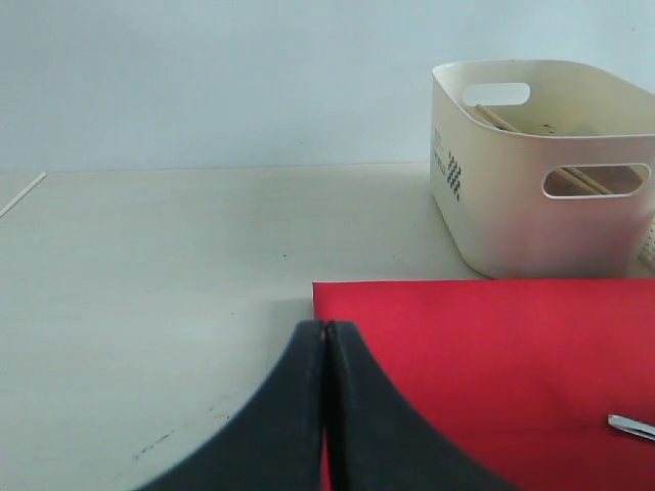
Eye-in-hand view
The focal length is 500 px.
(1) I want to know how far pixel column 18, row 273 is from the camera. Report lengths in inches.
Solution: 19.3
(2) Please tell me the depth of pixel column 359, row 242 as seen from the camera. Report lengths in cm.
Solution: 52.3
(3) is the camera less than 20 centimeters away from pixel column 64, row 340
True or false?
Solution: false
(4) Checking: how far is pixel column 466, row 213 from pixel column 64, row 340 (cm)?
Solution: 35.8
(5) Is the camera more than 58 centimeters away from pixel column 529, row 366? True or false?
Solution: false
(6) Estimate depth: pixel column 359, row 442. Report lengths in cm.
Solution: 7.0
